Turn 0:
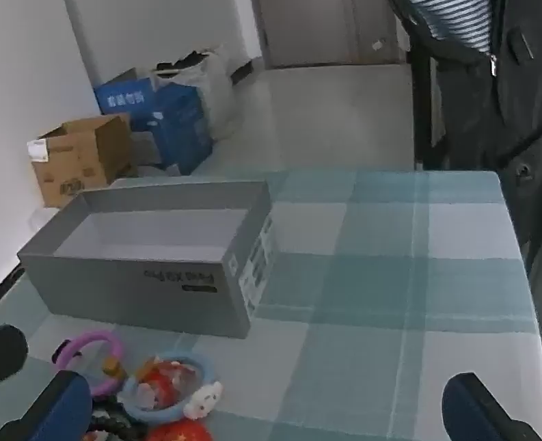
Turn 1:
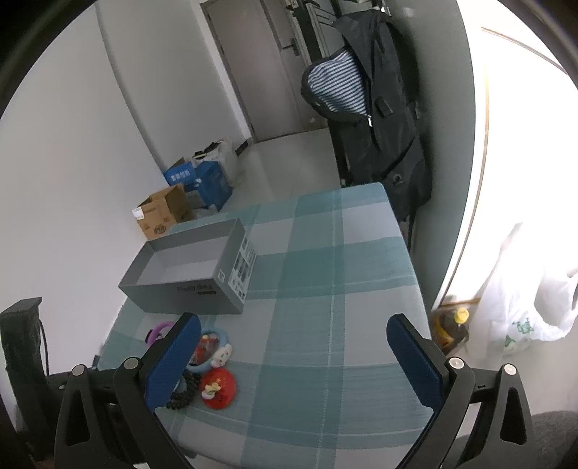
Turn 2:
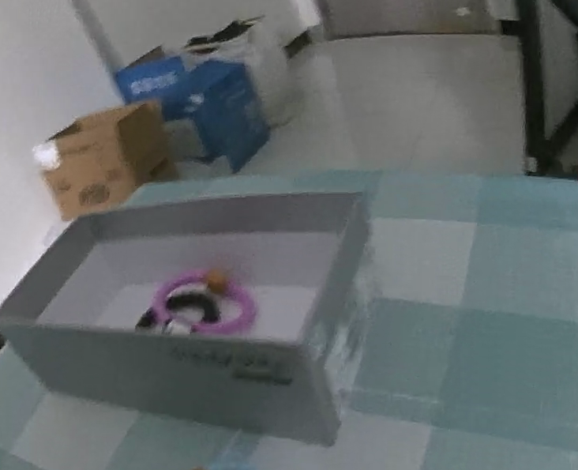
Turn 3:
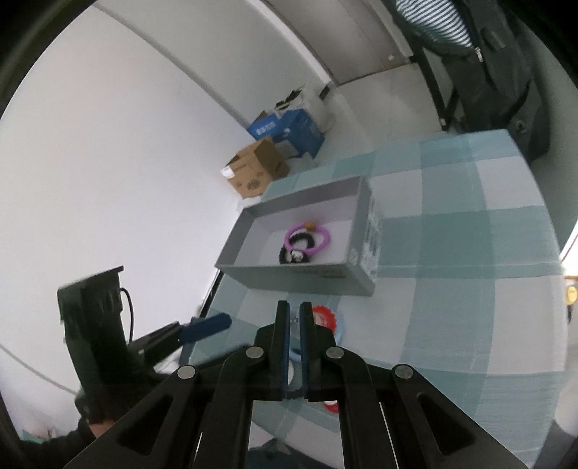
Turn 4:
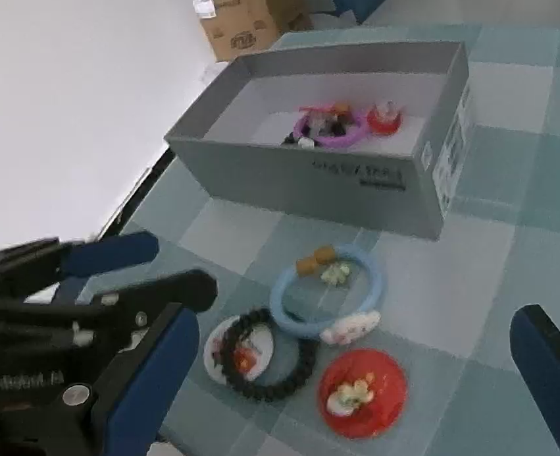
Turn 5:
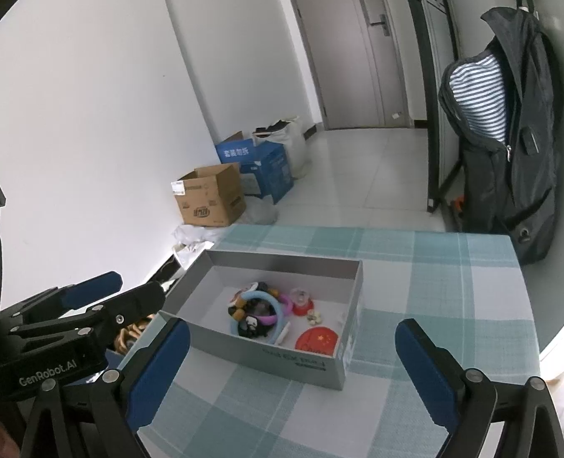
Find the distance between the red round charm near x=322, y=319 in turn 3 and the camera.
approx. 13.1 centimeters

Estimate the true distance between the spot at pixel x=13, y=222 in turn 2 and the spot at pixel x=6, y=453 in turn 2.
approx. 95.6 centimeters

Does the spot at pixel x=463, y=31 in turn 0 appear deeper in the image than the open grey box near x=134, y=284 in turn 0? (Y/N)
Y

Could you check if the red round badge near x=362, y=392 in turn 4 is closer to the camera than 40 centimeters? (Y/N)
Y

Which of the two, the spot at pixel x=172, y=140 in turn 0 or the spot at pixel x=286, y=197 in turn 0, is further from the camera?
the spot at pixel x=172, y=140 in turn 0

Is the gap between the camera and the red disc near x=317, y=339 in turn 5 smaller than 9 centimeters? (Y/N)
N

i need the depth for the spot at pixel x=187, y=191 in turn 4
approx. 32.9 centimeters

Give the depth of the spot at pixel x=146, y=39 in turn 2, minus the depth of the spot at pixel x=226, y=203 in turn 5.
43.0 centimeters

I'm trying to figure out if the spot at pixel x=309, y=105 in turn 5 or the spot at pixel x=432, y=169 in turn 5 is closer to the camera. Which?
the spot at pixel x=432, y=169 in turn 5

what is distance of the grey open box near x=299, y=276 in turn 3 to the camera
approx. 20.0 centimeters

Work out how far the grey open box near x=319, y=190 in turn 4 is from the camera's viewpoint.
approx. 21.8 centimeters

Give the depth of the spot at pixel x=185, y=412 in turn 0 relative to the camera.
approx. 20.6 centimeters

